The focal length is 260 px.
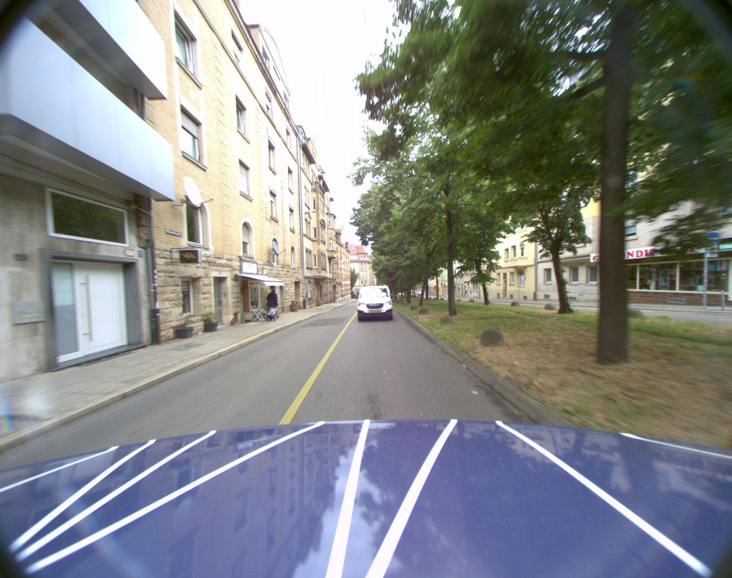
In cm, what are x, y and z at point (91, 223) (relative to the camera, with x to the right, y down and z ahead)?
(-777, -192, 723)

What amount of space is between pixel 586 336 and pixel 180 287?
12685mm

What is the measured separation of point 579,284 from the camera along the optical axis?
22831mm

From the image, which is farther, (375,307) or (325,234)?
(325,234)

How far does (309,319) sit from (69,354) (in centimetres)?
1102

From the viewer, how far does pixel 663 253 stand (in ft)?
11.5

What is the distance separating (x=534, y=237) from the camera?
1179cm

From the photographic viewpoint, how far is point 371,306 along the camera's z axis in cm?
1242

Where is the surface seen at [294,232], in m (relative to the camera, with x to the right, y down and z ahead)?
(-6.28, -5.12, 22.21)

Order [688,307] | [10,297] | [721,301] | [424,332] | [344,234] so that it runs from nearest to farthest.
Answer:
[10,297] → [424,332] → [721,301] → [688,307] → [344,234]

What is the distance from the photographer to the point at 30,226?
16.5 ft

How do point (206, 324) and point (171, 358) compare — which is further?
point (206, 324)

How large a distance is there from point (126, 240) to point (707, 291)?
26877 millimetres

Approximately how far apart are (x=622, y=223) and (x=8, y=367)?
385 inches

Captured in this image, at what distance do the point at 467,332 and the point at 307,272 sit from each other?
20.1 meters

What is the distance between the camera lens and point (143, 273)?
7515 millimetres

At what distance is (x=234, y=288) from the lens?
1238cm

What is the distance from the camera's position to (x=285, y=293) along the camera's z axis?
64.0 feet

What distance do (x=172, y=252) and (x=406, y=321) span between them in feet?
32.4

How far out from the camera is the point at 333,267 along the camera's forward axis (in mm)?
40969

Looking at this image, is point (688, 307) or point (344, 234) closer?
point (688, 307)

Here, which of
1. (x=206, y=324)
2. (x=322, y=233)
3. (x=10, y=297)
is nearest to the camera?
(x=10, y=297)

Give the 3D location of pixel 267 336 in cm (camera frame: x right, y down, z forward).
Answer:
(-385, 172, 986)
